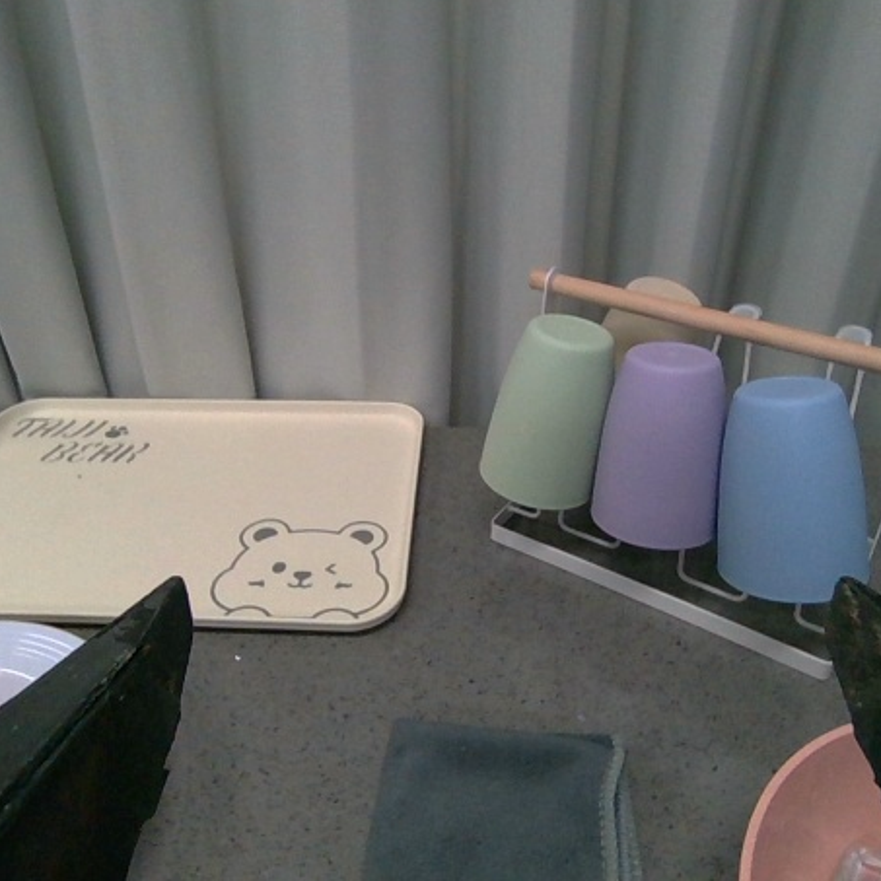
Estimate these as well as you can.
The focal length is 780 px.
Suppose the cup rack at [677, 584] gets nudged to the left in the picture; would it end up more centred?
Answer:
yes
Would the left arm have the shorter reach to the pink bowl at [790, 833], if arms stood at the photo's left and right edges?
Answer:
no
